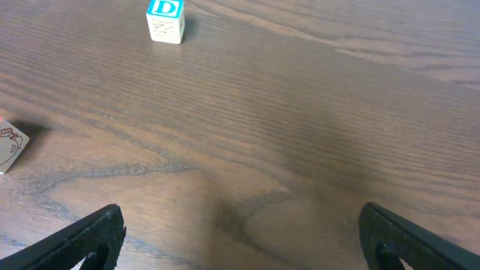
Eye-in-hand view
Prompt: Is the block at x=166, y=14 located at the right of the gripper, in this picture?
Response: nope

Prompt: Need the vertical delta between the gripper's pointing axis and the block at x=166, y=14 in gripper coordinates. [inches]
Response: up: 3.1

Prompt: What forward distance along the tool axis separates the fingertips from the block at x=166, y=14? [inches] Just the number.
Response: 6.9

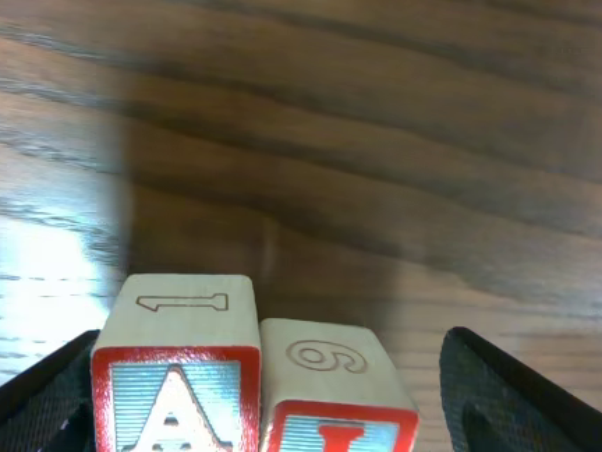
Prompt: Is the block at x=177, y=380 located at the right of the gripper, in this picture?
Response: nope

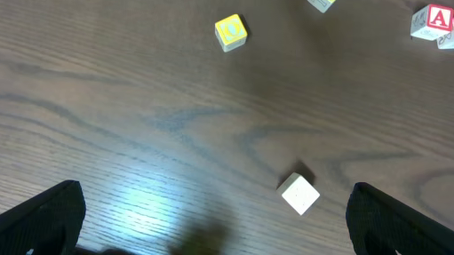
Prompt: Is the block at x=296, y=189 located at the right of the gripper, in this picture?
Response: yep

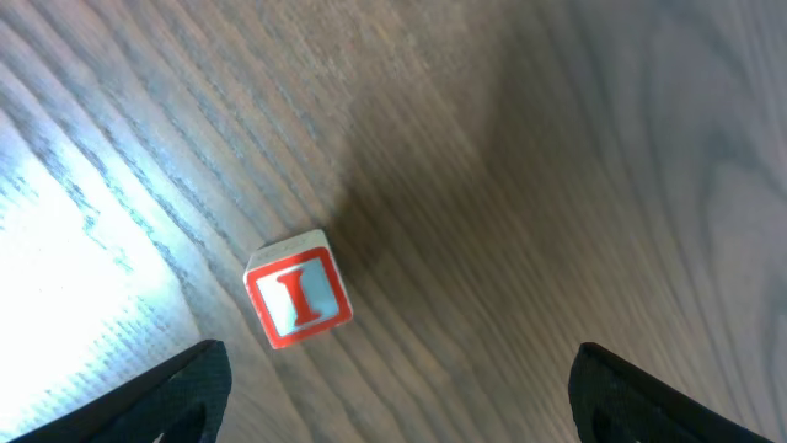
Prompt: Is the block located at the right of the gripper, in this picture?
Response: nope

